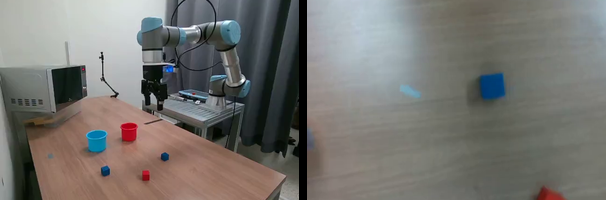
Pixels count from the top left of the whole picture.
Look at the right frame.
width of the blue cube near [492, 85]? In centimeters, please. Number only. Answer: 2.9
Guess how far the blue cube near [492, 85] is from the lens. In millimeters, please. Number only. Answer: 366
